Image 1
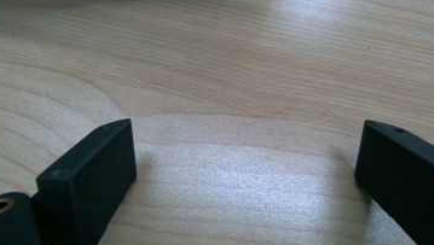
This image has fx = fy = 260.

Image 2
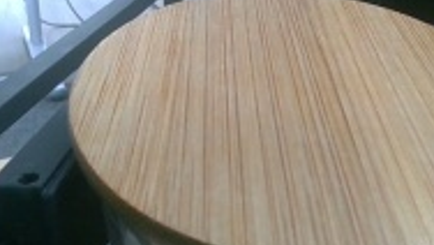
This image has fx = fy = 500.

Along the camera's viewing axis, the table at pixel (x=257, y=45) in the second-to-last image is 5 inches out.
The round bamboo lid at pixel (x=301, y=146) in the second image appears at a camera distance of 2 inches.
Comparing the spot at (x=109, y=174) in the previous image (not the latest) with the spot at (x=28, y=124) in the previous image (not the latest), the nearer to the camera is the spot at (x=109, y=174) in the previous image (not the latest).
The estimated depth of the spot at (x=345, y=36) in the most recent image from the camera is 3 inches.
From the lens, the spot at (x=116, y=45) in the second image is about 3 inches away.
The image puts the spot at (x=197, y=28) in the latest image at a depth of 3 inches.
